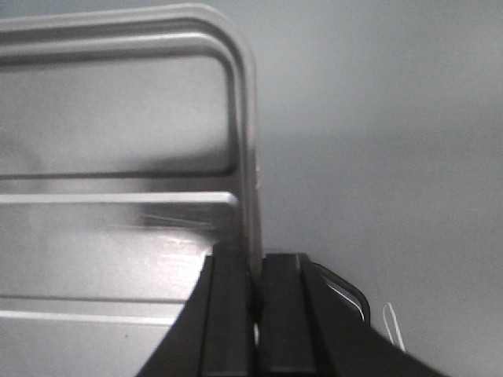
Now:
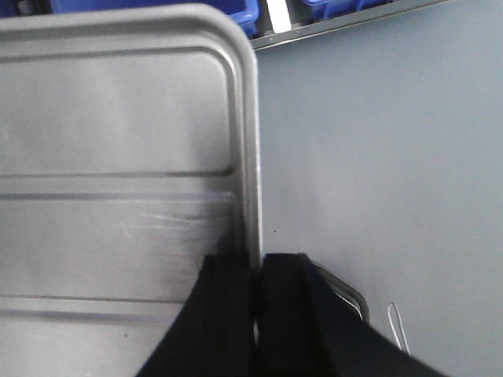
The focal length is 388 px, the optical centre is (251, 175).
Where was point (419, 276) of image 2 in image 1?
[420, 276]
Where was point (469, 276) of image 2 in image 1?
[471, 275]
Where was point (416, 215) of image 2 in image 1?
[417, 214]
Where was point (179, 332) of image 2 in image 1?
on the gripper
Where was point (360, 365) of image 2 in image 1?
on the gripper
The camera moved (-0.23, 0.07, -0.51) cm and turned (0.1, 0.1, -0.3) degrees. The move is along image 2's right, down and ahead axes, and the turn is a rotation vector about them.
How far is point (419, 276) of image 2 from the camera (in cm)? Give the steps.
Match in image 1: (420, 276)
Lens distortion: small
Without the rotation = (420, 276) rotated by (-0.1, -0.1, 0.3) degrees = (419, 278)
Disparity in y = 278 - 276 = 2 px, too small to triangulate
Depth by eye ≈ 94.1 cm
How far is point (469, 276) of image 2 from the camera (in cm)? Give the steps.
Match in image 1: (471, 275)
Lens distortion: small
Without the rotation = (471, 275) rotated by (-0.1, -0.1, 0.3) degrees = (470, 277)
Disparity in x = 470 - 469 = 1 px, too small to triangulate
Depth by eye ≈ 94.1 cm
